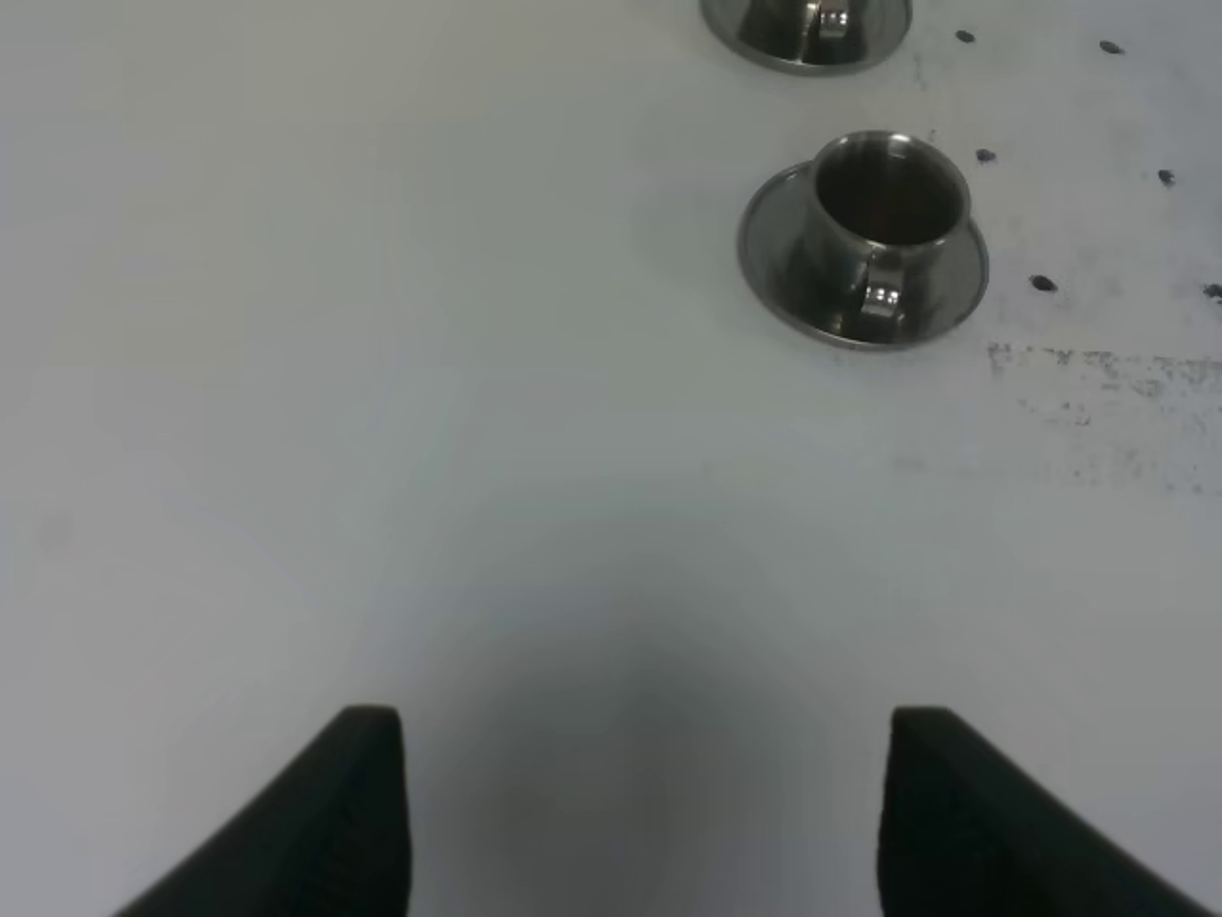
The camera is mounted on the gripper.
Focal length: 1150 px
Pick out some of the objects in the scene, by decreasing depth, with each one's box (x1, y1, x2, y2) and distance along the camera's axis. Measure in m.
metal saucer: [739, 162, 989, 350]; 0.474 m
metal cup: [802, 132, 970, 340]; 0.458 m

